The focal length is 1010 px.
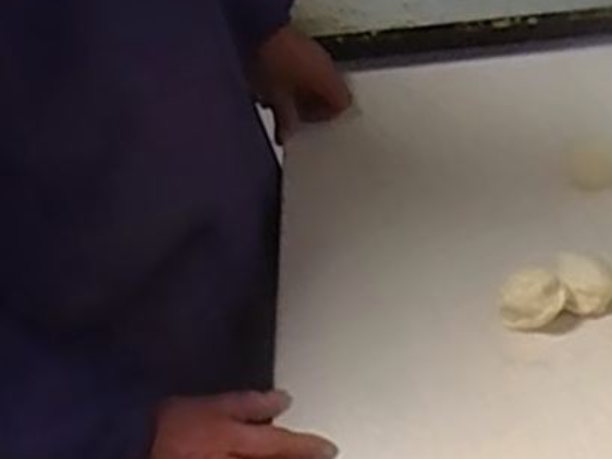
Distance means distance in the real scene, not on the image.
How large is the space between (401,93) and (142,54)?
36.1cm

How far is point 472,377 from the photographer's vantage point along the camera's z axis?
780 millimetres

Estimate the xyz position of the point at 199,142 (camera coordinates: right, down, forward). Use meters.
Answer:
(-0.080, -0.067, 0.785)

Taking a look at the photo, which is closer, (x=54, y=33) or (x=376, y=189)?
(x=54, y=33)

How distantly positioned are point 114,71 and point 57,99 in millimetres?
41

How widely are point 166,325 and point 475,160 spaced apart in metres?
0.32

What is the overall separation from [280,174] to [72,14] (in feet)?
1.03

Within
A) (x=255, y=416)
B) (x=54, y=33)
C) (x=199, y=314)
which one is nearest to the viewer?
(x=54, y=33)

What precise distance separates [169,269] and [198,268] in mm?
23

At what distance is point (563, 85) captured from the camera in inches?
37.74

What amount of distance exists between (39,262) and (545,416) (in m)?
0.38

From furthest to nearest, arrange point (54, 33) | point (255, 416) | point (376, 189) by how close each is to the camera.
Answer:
point (376, 189)
point (255, 416)
point (54, 33)

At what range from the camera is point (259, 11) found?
0.91 meters

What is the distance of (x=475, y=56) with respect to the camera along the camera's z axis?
1.01 meters

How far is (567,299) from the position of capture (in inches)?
30.00

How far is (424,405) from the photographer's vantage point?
2.539 feet

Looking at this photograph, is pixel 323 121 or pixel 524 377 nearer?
pixel 524 377

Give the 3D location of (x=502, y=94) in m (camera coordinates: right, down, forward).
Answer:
(0.192, -0.132, 0.973)

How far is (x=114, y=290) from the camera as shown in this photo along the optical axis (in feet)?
2.58

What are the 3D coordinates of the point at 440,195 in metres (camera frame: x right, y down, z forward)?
(0.124, -0.031, 0.931)

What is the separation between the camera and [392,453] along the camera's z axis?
74.9cm

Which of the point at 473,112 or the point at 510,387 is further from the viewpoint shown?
the point at 473,112

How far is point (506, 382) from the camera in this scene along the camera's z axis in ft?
2.49
